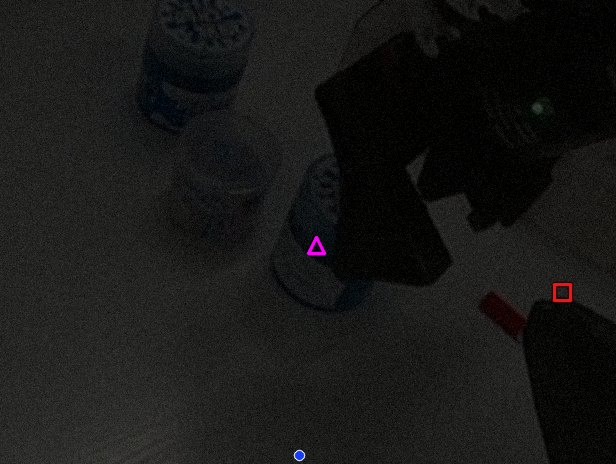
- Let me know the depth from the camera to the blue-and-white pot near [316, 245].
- 19.7 inches
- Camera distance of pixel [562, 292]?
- 23.6 inches
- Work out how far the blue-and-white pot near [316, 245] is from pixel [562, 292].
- 7.4 inches
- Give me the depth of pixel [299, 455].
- 18.8 inches
